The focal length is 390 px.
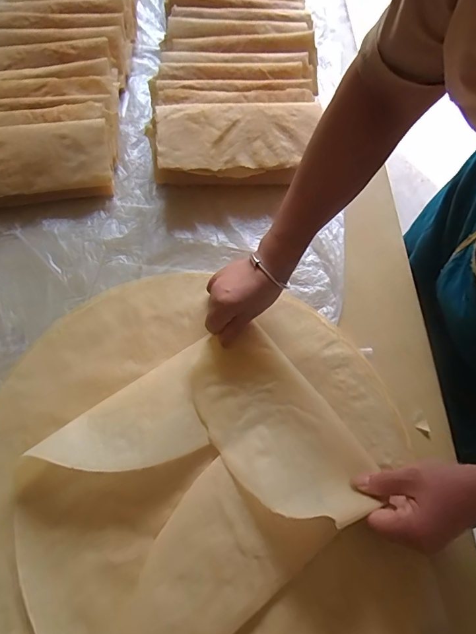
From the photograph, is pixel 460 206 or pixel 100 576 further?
pixel 460 206

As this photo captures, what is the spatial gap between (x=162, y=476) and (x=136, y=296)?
0.235 meters

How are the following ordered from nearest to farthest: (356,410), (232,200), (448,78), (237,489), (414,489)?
(448,78), (414,489), (237,489), (356,410), (232,200)

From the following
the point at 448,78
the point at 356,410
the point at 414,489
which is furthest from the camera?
the point at 356,410

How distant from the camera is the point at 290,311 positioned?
1.828ft

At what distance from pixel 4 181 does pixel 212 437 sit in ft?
1.585

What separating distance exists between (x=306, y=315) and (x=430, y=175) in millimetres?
1044

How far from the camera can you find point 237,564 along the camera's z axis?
0.440 meters

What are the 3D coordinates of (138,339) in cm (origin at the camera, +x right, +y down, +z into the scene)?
(-13.7, 2.8, 53.1)

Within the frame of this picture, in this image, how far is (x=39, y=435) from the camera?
485 millimetres

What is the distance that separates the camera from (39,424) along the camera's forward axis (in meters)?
0.490

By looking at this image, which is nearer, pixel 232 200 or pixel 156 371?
pixel 156 371

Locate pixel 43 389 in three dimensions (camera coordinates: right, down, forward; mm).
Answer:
(-256, 92, 505)

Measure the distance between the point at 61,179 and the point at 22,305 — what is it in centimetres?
20.3

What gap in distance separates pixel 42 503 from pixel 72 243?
34.4cm

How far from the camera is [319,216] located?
0.438 metres

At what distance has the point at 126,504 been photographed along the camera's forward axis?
1.544 feet

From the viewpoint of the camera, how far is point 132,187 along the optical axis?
2.029ft

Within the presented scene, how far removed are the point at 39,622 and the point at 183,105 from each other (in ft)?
2.217

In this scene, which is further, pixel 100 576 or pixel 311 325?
pixel 311 325

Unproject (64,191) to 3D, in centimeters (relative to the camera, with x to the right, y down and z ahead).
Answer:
(-27.9, -20.2, 58.4)

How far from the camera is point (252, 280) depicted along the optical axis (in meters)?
0.472

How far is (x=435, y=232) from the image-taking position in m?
0.550
